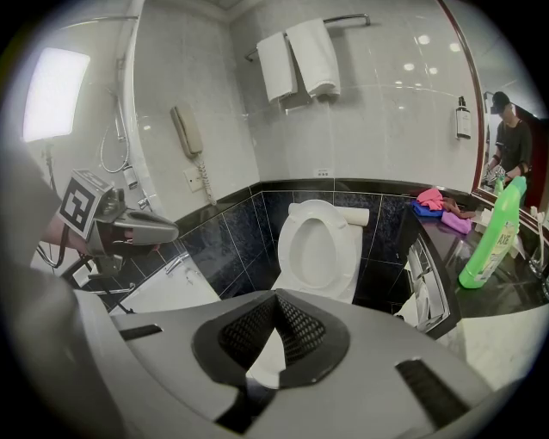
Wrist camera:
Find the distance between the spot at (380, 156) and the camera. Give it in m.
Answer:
Roughly 0.427 m
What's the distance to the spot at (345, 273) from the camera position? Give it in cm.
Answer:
Roughly 46.3 cm
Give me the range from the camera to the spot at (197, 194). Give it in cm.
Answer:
Roughly 50.5 cm
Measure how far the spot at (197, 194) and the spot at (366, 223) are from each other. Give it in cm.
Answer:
Roughly 75.6 cm
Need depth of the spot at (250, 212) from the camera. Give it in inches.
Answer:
Roughly 31.5 in
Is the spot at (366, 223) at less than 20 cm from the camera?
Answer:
No
